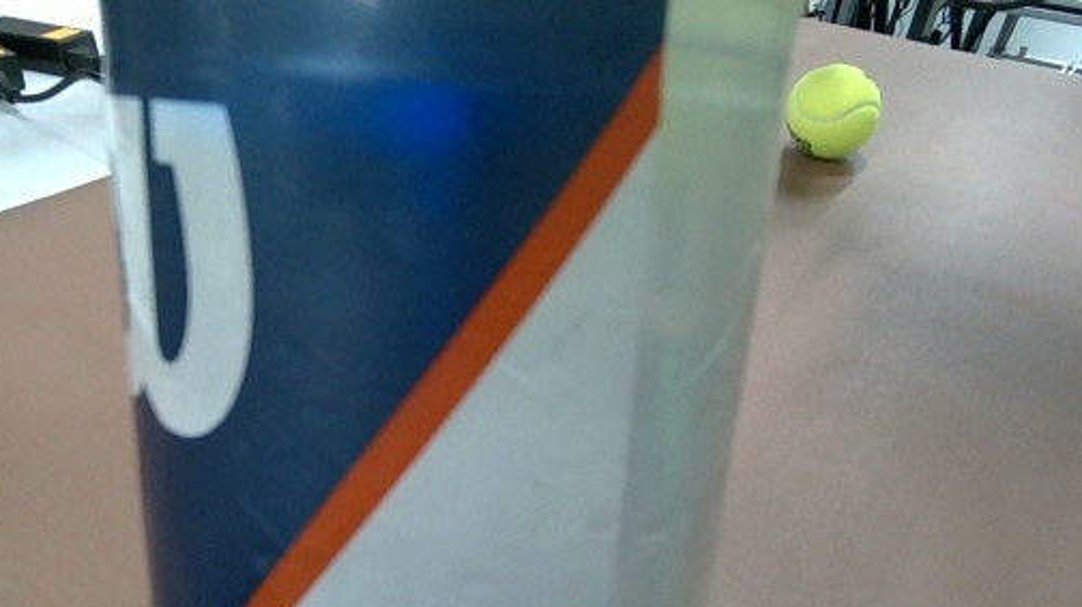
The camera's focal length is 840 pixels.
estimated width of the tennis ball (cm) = 6.5
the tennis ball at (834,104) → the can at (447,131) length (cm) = 61.9
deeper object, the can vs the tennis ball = tennis ball
